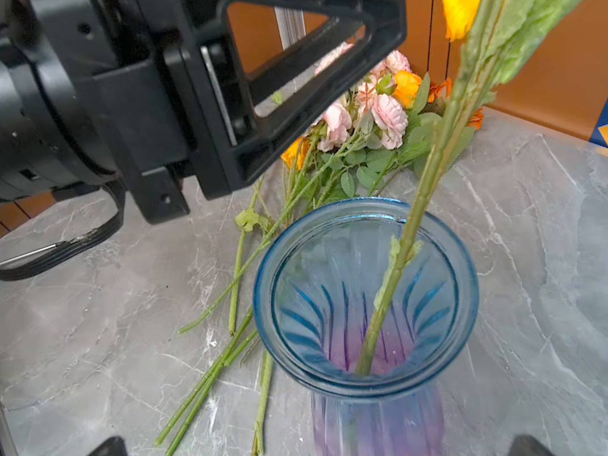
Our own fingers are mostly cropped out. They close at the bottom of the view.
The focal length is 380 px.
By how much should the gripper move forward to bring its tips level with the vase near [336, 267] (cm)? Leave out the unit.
12.1
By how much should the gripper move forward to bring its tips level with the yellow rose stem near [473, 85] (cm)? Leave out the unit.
9.1
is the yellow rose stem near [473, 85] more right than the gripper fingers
Yes
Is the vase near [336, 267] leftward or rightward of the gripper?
right
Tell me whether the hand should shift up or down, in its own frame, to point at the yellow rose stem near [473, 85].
up
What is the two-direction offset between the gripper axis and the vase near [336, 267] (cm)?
1.3 right; 2.3 down
